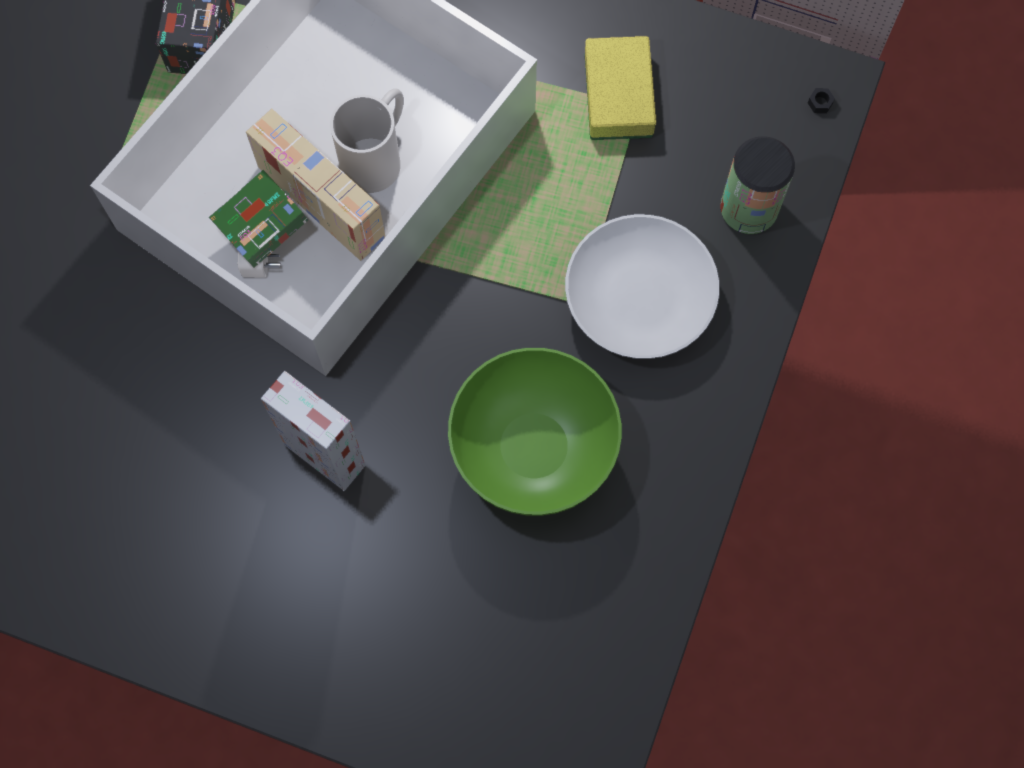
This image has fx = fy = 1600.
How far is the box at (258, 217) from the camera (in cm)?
177.8
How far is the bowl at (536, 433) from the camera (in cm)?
170.4
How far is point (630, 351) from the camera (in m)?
1.753
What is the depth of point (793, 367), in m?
2.747
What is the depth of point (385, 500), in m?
1.730
